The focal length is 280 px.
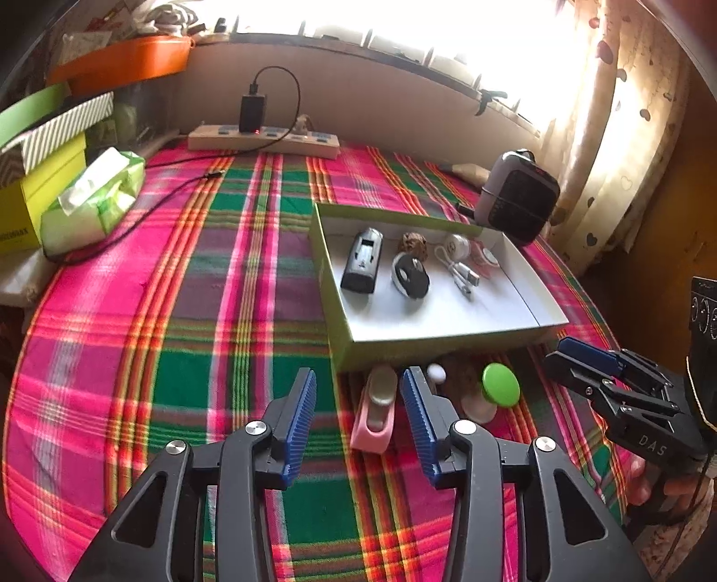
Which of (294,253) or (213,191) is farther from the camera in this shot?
(213,191)

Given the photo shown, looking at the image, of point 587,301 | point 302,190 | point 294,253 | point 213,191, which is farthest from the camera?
point 587,301

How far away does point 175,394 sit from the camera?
5.10 inches

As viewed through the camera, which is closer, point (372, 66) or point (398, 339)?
point (398, 339)

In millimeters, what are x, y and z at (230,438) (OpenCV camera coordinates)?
(-38, 40, 69)

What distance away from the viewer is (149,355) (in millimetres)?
137

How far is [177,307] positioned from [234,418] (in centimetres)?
9.1

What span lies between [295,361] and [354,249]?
104 mm

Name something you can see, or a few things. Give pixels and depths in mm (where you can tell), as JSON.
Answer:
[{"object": "small white knob", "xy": [436, 372], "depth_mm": 152}, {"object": "white cable", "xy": [464, 273]}, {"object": "brown walnut-like ball", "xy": [412, 244], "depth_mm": 247}, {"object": "black oval gadget", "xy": [410, 279], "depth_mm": 220}]

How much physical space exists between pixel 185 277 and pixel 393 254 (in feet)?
0.62

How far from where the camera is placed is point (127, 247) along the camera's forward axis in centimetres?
18.2

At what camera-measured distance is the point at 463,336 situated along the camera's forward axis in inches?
6.66

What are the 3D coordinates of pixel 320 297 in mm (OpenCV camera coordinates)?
(-28, -5, 207)

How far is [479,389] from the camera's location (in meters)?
0.17

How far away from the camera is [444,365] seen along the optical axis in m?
0.18

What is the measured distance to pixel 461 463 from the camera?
0.217 ft

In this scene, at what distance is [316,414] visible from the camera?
15.0cm

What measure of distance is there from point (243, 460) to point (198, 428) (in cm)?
8.8
